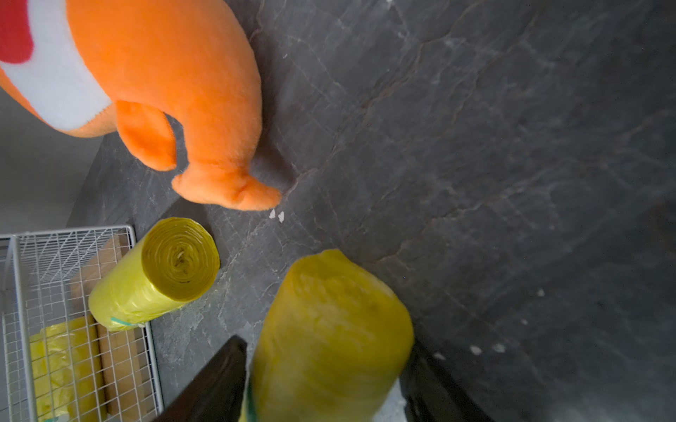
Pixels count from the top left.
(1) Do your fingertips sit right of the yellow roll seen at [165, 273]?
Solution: Yes
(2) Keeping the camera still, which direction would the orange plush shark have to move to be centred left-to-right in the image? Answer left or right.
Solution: Right
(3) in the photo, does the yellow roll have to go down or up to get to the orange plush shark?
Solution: Up
